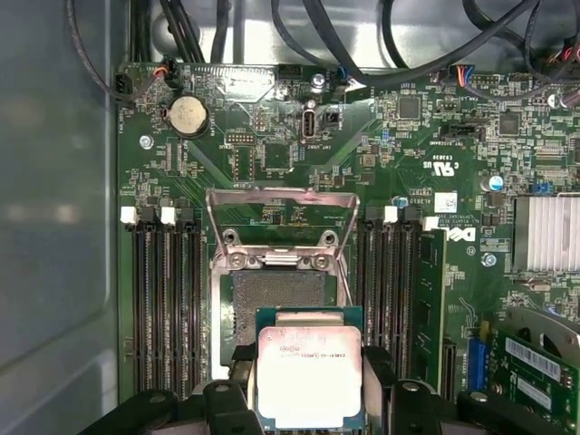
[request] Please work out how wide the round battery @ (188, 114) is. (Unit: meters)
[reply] It's about 0.020 m across.
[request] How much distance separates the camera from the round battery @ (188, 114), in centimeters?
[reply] Roughly 19.4 cm from the viewpoint.
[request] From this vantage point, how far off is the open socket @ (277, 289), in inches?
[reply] The camera is 7.8 in from the open socket @ (277, 289).
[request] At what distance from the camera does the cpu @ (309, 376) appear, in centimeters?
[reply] 14.3 cm from the camera.
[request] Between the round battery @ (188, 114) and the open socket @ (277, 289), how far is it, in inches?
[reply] Close to 4.2 in.
